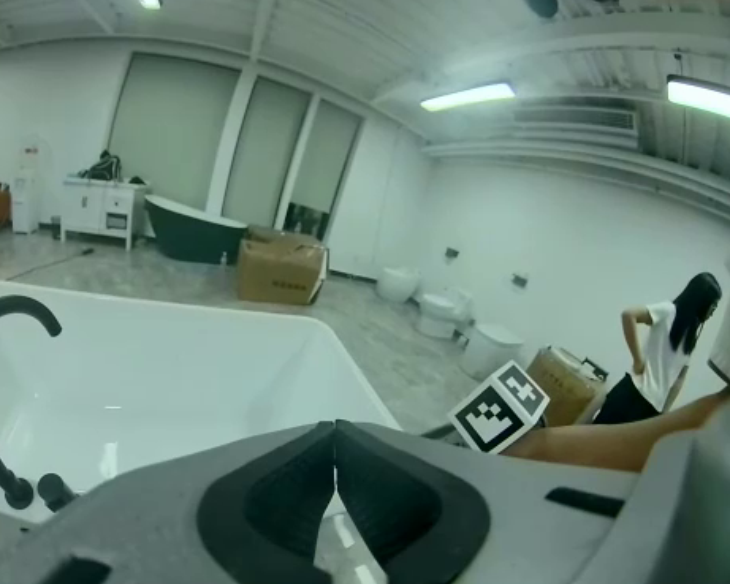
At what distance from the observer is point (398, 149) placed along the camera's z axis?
12.024 ft

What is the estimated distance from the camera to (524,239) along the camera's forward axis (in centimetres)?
268.6

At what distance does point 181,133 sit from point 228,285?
230.0 cm

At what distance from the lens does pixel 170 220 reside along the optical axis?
2.058 metres

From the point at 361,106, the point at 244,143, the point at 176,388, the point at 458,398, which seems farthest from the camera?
the point at 361,106

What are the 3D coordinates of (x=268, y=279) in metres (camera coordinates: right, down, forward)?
(-0.884, -0.124, 2.085)

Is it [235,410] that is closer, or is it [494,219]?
[235,410]

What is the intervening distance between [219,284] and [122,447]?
1.905 m

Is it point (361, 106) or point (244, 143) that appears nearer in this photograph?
point (244, 143)

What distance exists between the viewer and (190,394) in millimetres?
743

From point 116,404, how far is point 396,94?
3.929 m

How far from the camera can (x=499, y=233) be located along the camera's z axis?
2.970 meters

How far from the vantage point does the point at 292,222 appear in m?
3.484

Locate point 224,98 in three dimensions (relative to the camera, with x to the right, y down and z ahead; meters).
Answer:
(-1.764, -2.647, 2.384)

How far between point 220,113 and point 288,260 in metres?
2.465

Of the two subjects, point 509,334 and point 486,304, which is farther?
point 486,304

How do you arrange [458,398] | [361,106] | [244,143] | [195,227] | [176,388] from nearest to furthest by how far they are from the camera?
1. [176,388]
2. [458,398]
3. [195,227]
4. [244,143]
5. [361,106]

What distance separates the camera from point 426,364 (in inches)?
87.17

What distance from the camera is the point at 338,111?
313.5 cm

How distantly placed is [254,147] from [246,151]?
0.394 ft

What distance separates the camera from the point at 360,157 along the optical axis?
3479mm

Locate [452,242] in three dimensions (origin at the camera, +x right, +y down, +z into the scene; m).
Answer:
(1.321, -0.742, 3.582)

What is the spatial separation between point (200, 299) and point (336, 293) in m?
1.752
